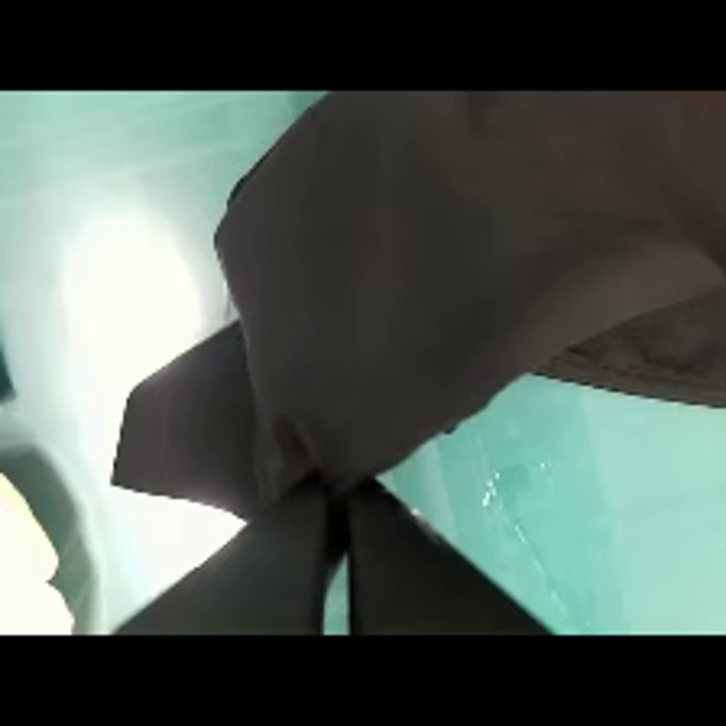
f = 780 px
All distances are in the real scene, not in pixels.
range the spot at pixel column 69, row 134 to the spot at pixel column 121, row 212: 32 mm
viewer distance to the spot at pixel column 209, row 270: 287 mm
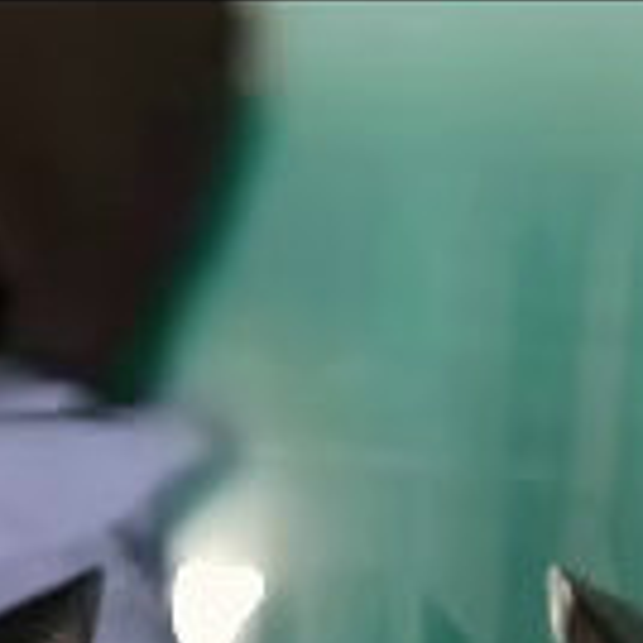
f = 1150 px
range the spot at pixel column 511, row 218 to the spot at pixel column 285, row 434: 83 mm
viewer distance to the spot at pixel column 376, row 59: 329 mm
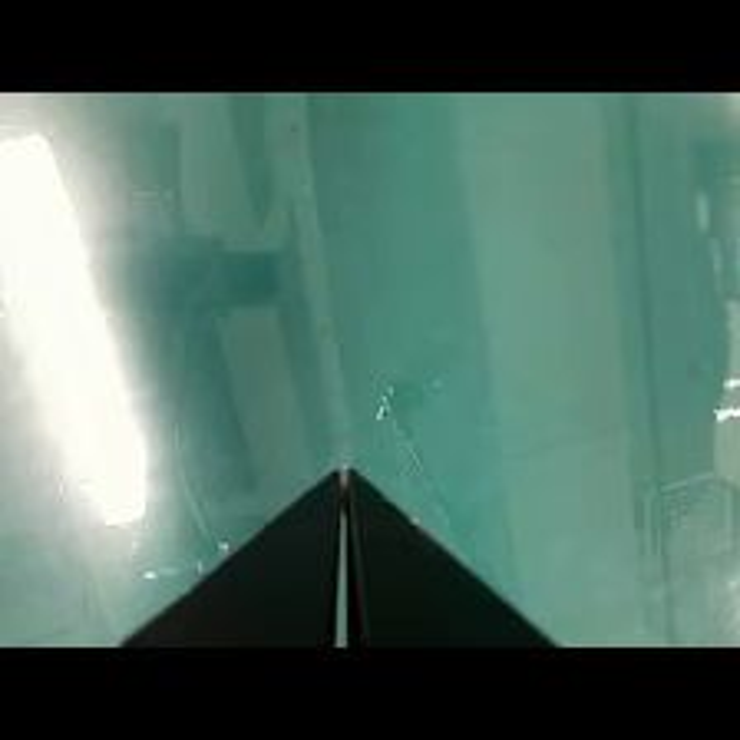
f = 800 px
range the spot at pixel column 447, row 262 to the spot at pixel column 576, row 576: 150 mm
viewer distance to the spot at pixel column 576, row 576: 345 mm
